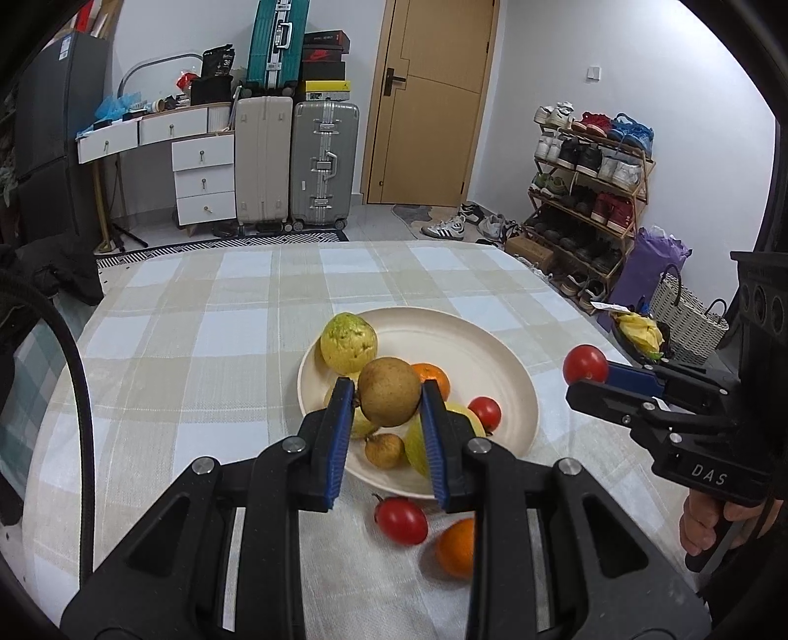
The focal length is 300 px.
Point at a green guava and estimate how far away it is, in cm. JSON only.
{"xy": [348, 342], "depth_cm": 27.2}
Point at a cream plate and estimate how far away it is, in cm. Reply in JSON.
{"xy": [493, 354], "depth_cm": 33.1}
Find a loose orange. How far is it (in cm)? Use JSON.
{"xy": [456, 546], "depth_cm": 14.7}
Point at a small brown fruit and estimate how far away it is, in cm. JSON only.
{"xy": [384, 450], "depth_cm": 21.2}
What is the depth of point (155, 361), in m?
0.27
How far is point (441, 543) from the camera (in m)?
0.16
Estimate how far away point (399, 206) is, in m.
2.98
